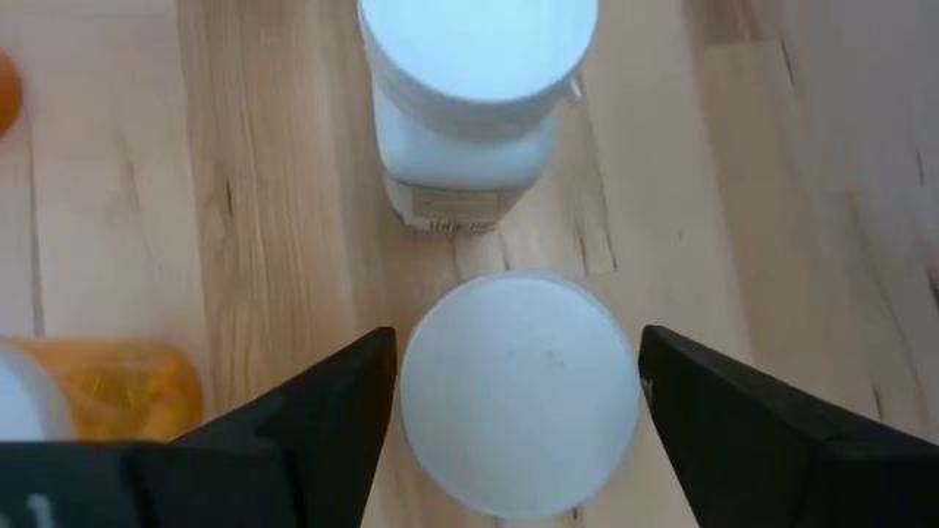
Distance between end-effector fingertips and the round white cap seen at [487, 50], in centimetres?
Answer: 6.3
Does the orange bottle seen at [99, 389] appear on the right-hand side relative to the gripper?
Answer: No.
